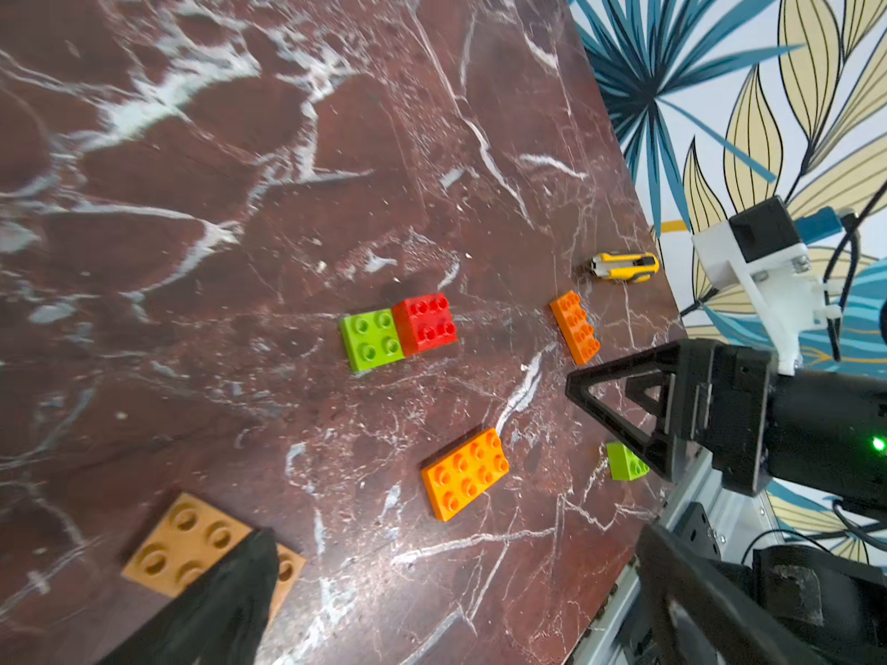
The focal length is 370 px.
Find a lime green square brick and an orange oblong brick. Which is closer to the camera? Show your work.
Lime green square brick: pixel (370, 336), depth ≈ 23.0 cm
Orange oblong brick: pixel (470, 469), depth ≈ 25.3 cm
Compare the depths: 23.0 < 25.3
Answer: lime green square brick
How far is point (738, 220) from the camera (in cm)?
21.9
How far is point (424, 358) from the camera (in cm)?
26.3
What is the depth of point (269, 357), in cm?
20.2
